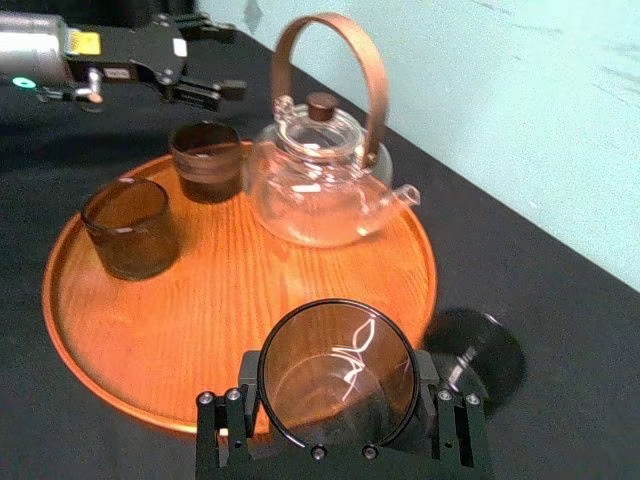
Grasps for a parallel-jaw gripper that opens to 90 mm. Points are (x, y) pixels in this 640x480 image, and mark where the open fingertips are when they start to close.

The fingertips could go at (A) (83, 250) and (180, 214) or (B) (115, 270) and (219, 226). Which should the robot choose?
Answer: A

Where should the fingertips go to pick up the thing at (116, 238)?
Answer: [[77, 245], [186, 216]]

